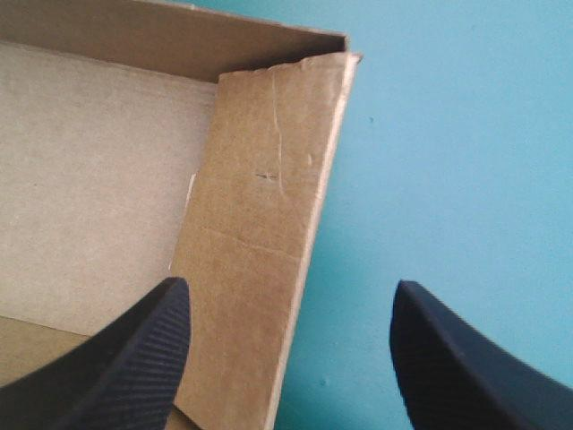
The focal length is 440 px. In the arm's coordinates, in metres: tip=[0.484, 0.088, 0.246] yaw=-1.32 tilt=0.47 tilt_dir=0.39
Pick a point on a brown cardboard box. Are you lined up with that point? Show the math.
Brown cardboard box: pixel (130, 98)
Spot straight below the gripper: (296, 292)
Offset right in the image: about -0.112 m
Offset up in the image: about 0.108 m
Image right, in the arm's axes = (cos(yaw), sin(yaw)) = (cos(-1.32), sin(-1.32)) = (0.248, -0.969)
Image up, in the arm's axes = (-sin(yaw), cos(yaw)) = (0.969, 0.248)
Move = offset right * image right + offset up * image up = -0.112 * (0.248, -0.969) + 0.108 * (0.969, 0.248) = (0.077, 0.135) m
New position = tip + move = (0.484, 0.088) + (0.077, 0.135) = (0.561, 0.223) m
Length of the move = sqrt(0.077^2 + 0.135^2) = 0.155 m
Lined up (within 0.02 m)? 0.155 >= 0.02, so no
